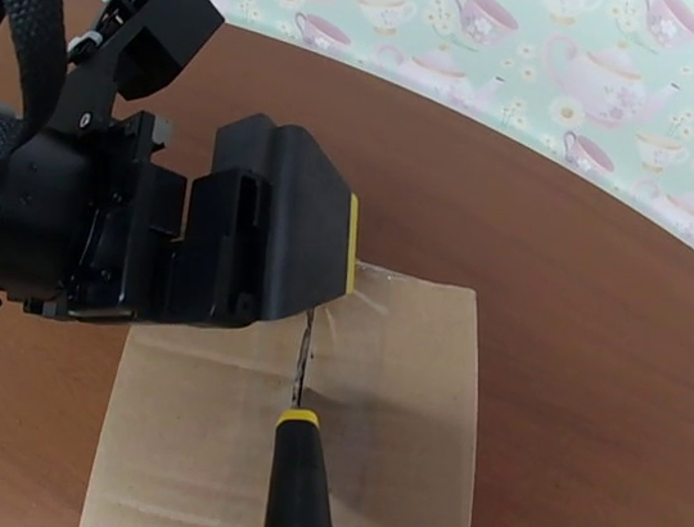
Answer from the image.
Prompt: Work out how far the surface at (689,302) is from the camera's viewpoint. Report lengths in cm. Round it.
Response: Roughly 46 centimetres

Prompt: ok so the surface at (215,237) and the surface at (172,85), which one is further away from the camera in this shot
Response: The surface at (172,85)

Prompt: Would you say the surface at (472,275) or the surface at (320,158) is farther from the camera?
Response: The surface at (472,275)

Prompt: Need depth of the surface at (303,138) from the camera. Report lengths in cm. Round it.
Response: Roughly 17 centimetres

